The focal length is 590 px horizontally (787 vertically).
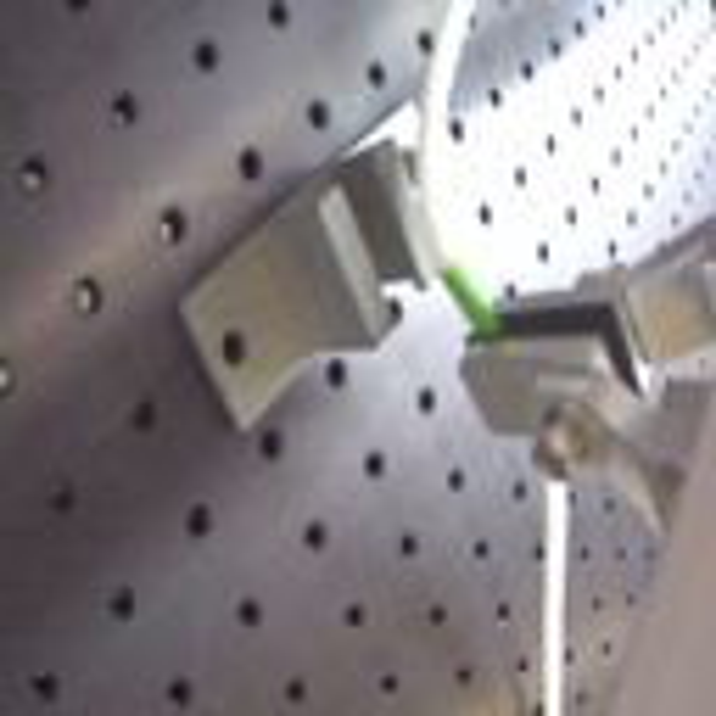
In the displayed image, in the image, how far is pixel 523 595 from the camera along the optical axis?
0.712 feet

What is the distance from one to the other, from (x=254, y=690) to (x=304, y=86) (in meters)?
0.13

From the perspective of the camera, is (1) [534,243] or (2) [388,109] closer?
(2) [388,109]

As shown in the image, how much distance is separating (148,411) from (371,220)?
6.8 cm

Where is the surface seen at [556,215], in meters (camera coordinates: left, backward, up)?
(-0.078, -0.225, 0.044)

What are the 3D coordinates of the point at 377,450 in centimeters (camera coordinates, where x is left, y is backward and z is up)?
(-0.4, -17.4, -2.0)

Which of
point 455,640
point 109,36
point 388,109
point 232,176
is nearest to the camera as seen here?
point 109,36

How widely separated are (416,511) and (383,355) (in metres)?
0.04

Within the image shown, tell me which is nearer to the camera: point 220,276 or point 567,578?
point 220,276

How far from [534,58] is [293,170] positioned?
11.9 cm

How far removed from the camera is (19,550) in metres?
0.12

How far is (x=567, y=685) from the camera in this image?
0.791 ft

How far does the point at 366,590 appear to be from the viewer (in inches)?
6.77

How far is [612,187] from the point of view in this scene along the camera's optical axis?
0.25 meters

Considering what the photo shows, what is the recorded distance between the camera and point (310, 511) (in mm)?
160

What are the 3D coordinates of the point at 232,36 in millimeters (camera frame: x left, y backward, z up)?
(34, -143, 64)

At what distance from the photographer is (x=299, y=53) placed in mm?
155

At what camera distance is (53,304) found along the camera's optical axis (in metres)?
0.12

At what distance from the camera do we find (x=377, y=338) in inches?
5.37

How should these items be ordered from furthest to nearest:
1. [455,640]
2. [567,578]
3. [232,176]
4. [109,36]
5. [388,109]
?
[567,578]
[455,640]
[388,109]
[232,176]
[109,36]

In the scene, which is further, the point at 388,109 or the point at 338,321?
the point at 388,109

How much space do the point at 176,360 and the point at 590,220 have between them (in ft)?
0.60

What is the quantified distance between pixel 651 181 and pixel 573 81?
7.8 cm
